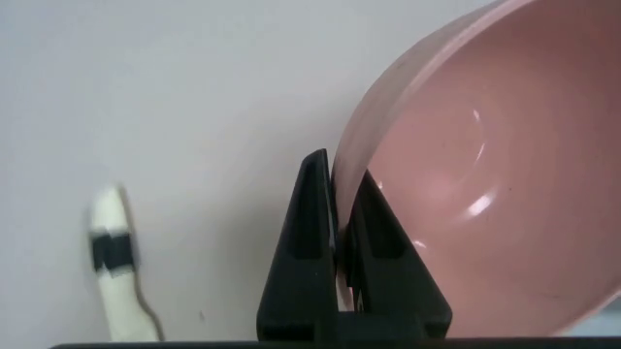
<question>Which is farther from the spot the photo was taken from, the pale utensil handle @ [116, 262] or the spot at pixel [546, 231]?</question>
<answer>The farther one is the pale utensil handle @ [116, 262].</answer>
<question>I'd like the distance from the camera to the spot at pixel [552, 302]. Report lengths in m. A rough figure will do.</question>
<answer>About 0.14 meters from the camera.</answer>
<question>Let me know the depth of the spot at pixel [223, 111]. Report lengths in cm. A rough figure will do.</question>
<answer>Estimated at 27 centimeters.</answer>
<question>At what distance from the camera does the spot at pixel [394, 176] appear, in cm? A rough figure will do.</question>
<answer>Roughly 14 centimeters.</answer>
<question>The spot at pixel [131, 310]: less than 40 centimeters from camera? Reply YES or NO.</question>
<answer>YES</answer>
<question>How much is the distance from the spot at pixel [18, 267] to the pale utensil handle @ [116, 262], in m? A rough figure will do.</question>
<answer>Around 0.06 meters.</answer>
